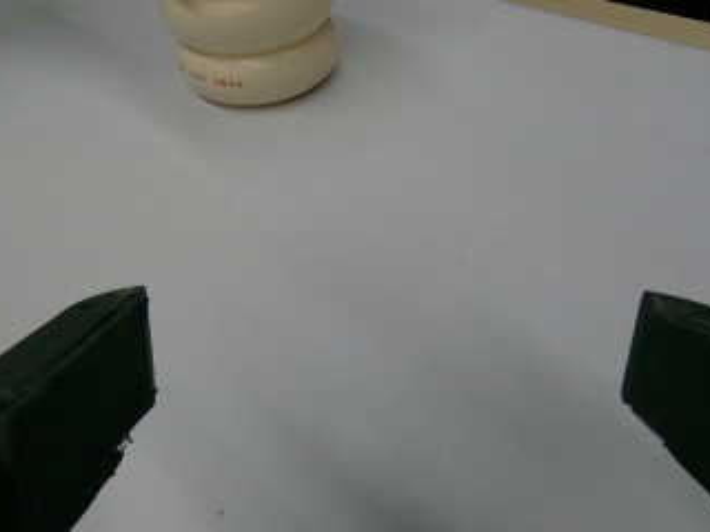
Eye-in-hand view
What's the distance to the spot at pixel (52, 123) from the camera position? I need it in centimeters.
29.6
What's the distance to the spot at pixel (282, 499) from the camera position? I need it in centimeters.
15.1
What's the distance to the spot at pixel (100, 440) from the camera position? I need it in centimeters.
7.2
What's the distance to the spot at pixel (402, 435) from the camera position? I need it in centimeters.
16.2
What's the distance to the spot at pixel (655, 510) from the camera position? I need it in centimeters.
14.4
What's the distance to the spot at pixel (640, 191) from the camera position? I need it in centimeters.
23.4
